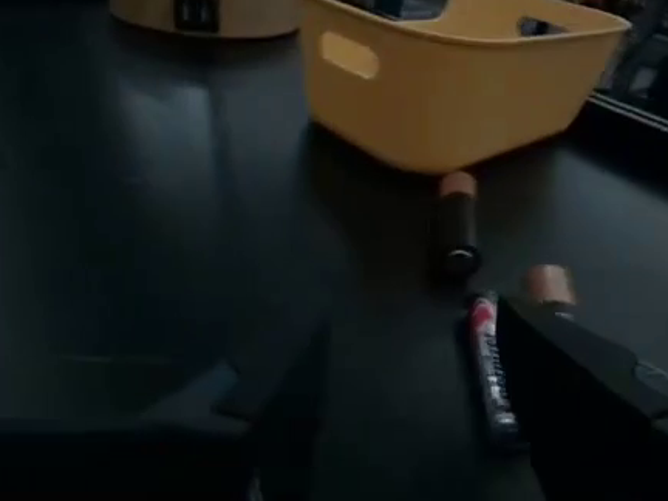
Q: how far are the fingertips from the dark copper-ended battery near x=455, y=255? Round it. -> 5 cm
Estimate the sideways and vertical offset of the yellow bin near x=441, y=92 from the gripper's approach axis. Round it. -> 2 cm to the right, then 4 cm up
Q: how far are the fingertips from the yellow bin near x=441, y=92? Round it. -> 10 cm
